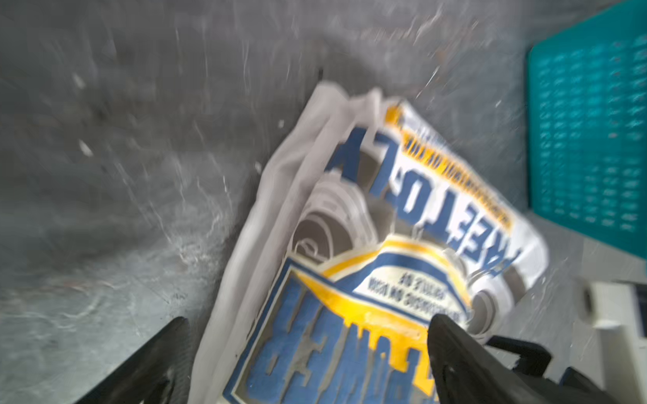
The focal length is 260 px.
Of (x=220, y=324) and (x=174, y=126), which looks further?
(x=220, y=324)

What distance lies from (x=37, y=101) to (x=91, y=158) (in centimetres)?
2.4

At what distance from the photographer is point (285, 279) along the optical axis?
0.402 ft

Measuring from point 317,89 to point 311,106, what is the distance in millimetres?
10

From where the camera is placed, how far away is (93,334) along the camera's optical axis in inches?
4.27

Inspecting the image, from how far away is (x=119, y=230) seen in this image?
0.354ft

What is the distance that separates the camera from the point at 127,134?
0.104m

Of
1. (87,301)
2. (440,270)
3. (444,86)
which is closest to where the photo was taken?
(87,301)

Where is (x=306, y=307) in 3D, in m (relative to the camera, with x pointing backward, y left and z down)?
(-0.122, 0.008, 0.045)

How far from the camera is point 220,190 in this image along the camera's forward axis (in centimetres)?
12.9

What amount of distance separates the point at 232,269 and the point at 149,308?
0.131 ft

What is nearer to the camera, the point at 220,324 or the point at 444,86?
the point at 220,324

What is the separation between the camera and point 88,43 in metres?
0.093

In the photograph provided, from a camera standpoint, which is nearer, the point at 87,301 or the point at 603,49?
the point at 87,301

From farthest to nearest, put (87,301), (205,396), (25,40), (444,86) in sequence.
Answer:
(444,86), (205,396), (87,301), (25,40)

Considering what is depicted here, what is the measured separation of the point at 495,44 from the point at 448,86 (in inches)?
3.46

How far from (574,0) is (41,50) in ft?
1.806

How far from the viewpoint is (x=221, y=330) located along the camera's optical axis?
0.139 meters

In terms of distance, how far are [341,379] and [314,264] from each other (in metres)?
0.054

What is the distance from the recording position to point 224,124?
12.6 cm

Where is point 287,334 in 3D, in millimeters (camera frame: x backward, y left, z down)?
(-121, 17, 56)

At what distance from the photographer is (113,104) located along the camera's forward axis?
0.330 feet

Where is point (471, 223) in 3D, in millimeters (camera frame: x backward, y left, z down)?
(-167, -91, 12)
